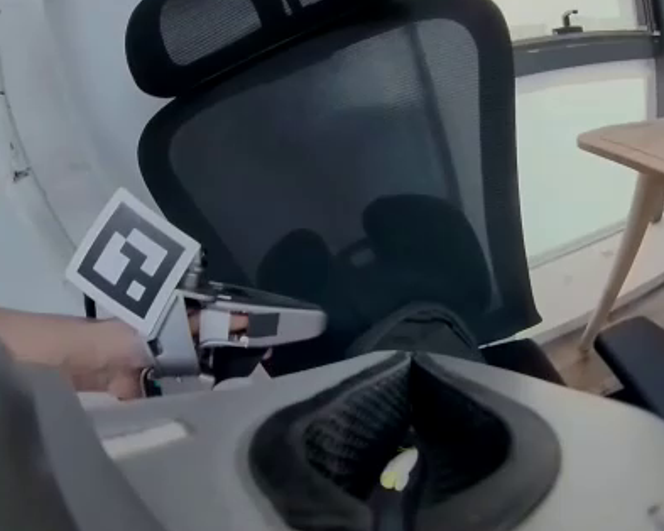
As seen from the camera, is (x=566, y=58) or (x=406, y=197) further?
(x=566, y=58)

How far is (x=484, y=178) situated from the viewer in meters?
0.253

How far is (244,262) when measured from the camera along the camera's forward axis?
1.280ft

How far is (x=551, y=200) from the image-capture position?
0.701 m

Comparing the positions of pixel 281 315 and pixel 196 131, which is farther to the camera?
pixel 196 131

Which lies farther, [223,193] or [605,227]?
[605,227]

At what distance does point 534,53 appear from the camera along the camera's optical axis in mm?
411

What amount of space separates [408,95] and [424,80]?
0.087ft

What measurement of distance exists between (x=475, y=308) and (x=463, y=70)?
0.331 metres

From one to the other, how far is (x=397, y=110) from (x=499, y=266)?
0.806 ft

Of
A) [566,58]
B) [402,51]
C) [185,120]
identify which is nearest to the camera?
[402,51]

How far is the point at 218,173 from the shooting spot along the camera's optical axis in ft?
1.107

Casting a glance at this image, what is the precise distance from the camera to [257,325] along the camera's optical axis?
0.665ft

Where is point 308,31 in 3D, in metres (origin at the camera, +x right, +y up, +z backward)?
(-0.048, 0.271, -0.238)

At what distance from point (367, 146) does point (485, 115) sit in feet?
0.477

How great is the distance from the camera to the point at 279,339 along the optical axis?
21.4cm

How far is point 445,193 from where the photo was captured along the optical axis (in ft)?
0.905

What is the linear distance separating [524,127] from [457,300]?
0.670 meters

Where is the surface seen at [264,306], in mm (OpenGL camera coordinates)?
(-52, -32, -206)

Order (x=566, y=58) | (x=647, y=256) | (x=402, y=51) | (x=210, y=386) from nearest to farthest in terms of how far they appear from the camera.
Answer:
1. (x=210, y=386)
2. (x=402, y=51)
3. (x=566, y=58)
4. (x=647, y=256)

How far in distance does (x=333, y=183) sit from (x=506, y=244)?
0.239 m

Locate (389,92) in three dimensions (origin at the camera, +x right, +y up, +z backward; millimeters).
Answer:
(55, 194, -242)

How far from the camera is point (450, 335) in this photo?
322mm
